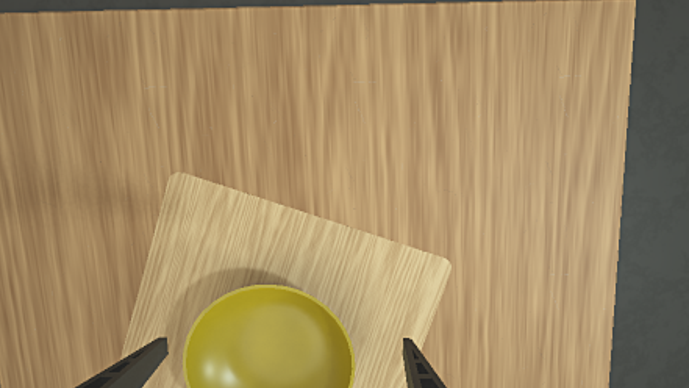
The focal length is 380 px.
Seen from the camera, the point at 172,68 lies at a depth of 14 in.
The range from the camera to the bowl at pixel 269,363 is 15 in.
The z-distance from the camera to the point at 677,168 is 46 in.
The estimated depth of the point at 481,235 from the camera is 14 in.
